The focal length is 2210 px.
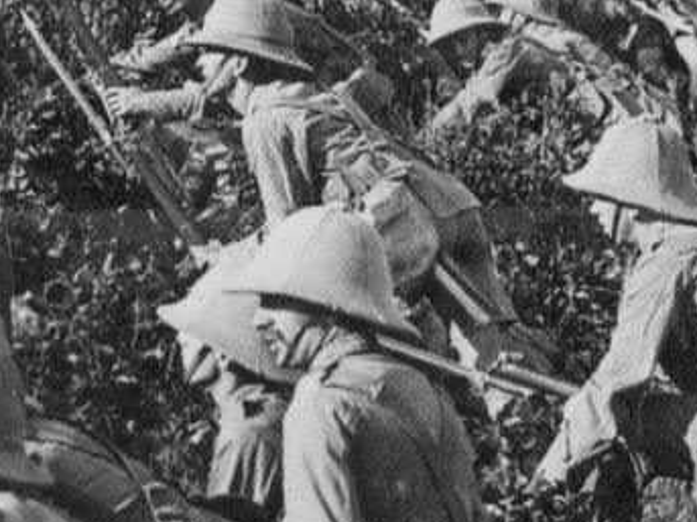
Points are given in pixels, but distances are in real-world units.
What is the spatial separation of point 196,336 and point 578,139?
6.33 metres

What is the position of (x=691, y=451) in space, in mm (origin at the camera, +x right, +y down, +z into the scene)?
(1322, 734, 8553)

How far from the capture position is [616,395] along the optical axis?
27.1 feet

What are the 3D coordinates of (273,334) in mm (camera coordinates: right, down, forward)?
(-213, 207, 6255)

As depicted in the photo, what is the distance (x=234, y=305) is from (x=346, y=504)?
141 cm

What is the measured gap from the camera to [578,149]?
12875 millimetres

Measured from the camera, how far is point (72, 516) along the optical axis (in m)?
6.07

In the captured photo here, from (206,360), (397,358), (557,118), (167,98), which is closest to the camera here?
(397,358)

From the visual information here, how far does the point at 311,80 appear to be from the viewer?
10022mm

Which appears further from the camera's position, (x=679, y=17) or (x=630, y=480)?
(x=679, y=17)

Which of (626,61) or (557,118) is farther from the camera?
(626,61)

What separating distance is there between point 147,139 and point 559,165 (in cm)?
270

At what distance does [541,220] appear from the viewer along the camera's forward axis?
1245 centimetres

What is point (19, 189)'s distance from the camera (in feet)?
36.0

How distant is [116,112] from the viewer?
10873 millimetres

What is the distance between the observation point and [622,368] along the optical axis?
821 centimetres

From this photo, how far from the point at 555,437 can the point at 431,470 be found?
2.81 meters

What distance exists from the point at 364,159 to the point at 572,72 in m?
3.91

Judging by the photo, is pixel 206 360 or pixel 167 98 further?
pixel 167 98

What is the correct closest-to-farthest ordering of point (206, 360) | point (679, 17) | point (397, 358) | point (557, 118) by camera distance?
point (397, 358), point (206, 360), point (557, 118), point (679, 17)

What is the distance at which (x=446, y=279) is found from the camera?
9.43 m

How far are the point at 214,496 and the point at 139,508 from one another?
2.35 ft

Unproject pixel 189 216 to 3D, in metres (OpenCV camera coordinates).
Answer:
(-0.77, -0.22, 10.74)
